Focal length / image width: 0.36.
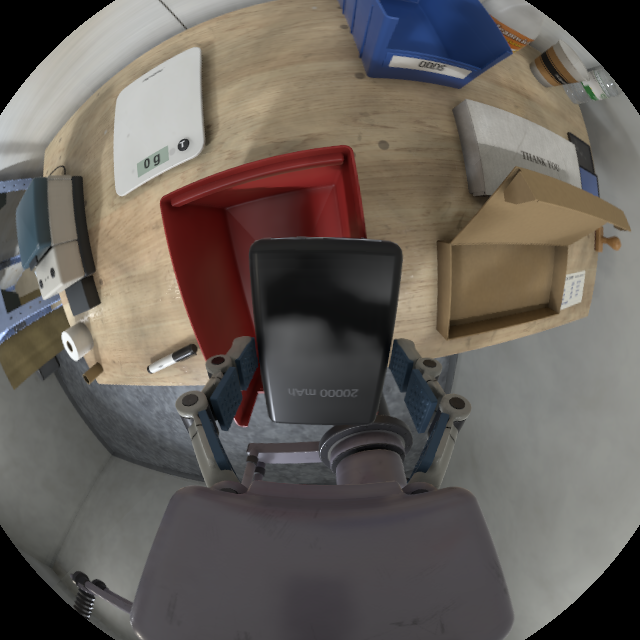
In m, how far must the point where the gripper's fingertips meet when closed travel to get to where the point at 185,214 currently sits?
0.173

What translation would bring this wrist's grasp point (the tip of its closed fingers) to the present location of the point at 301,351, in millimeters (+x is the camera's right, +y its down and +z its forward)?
(-14, -5, 1)

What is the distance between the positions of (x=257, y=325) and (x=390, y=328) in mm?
80

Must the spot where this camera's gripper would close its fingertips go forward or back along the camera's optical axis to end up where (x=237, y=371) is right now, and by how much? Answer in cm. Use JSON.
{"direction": "back", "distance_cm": 1.9}

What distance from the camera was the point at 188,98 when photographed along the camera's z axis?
16.2cm

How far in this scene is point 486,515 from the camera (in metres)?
0.698

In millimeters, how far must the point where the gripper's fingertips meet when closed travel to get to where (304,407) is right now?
46

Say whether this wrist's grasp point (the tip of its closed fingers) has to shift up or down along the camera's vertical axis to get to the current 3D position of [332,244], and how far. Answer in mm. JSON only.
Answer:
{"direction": "up", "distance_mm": 64}

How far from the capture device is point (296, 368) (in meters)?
0.144

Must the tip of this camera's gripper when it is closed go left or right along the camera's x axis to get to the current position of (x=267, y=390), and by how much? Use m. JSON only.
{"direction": "left", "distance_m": 0.039}

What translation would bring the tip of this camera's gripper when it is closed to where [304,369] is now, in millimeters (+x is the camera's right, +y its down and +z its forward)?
(-12, 7, 6)

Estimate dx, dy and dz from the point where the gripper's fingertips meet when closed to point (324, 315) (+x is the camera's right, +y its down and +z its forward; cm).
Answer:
(0.0, -2.7, -0.9)

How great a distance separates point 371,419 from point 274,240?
144 mm

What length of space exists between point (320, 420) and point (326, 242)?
127 millimetres

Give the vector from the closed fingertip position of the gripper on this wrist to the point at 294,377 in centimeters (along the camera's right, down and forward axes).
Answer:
(-1.9, 1.3, 0.9)

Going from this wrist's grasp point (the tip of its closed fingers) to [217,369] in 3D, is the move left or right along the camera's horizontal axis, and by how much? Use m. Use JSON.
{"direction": "left", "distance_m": 0.054}

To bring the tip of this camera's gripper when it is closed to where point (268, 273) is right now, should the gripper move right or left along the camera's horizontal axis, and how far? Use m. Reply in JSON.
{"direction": "left", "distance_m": 0.030}

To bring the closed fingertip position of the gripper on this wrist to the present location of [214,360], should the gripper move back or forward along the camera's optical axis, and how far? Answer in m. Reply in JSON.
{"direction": "back", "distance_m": 0.026}

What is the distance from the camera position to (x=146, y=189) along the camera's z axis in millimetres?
227

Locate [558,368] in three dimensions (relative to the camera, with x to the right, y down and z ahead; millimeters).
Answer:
(788, 160, 448)
